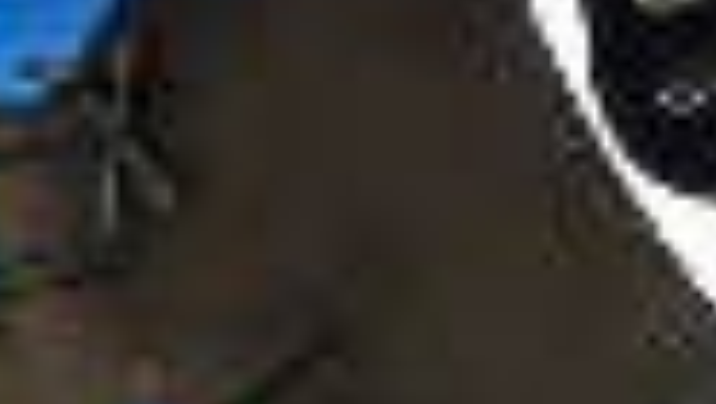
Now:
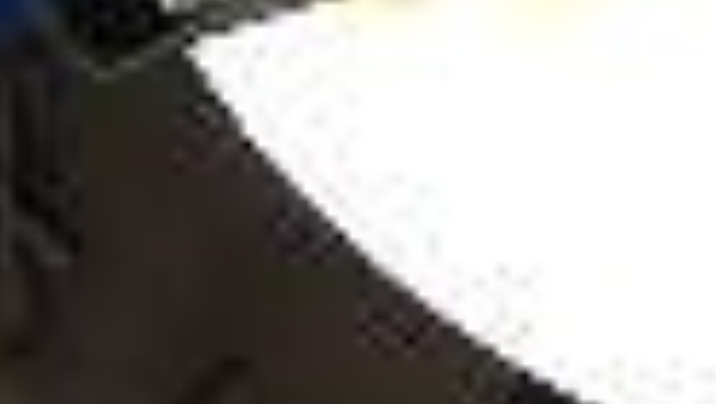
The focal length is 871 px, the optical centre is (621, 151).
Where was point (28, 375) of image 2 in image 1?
[111, 302]
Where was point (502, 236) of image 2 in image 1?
out of view
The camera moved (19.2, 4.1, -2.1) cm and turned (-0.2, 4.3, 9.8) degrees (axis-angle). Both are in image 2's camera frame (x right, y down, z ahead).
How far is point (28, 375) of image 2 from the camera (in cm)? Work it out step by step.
Match in image 1: (111, 302)
Lens distortion: too large to triangulate
Depth by eye ≈ 252.6 cm
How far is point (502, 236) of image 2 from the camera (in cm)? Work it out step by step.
Match in image 1: out of view, so can't triangulate
Depth by eye ≈ 40.0 cm
